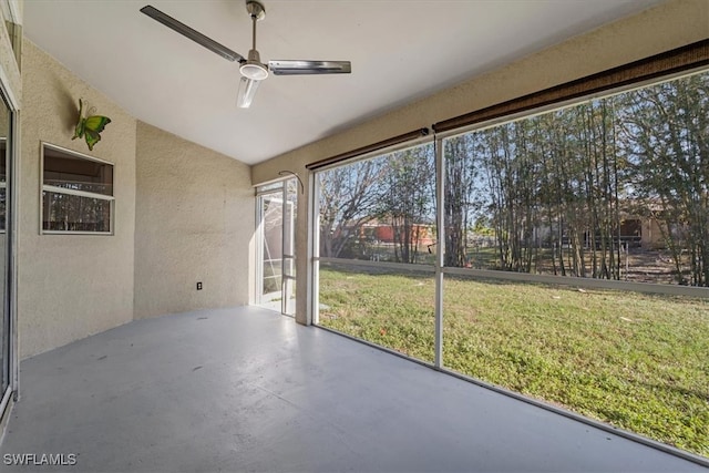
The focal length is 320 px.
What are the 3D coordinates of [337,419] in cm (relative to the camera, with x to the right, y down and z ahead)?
(-11, 121, 209)

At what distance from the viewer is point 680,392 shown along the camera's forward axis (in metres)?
2.27

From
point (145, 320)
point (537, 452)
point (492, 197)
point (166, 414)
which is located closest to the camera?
point (537, 452)

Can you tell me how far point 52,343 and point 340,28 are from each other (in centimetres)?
413

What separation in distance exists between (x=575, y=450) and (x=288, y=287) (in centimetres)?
395

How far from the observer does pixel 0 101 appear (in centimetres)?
199

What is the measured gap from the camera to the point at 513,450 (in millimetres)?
1803

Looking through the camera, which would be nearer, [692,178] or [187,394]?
[692,178]

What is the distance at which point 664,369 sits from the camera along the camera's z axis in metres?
2.35

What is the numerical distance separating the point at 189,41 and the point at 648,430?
444 centimetres

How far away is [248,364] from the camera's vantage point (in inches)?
117

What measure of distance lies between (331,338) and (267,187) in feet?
9.81

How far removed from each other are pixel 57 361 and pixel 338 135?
12.0 ft

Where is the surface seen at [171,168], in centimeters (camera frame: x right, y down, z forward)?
(-278, -103, 478)

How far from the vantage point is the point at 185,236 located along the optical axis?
4.94 metres

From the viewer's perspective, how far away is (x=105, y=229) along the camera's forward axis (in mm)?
3992

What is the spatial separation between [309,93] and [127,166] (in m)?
2.99

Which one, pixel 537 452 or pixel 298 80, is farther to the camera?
pixel 298 80

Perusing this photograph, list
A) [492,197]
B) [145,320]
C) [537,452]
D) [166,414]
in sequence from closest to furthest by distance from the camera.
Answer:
[537,452] → [166,414] → [492,197] → [145,320]

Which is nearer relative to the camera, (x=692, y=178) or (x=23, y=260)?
(x=692, y=178)

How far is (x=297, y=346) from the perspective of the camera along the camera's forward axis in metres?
3.50

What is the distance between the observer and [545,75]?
2189mm

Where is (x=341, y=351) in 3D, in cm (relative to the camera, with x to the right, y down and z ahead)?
(-14, 122, 334)
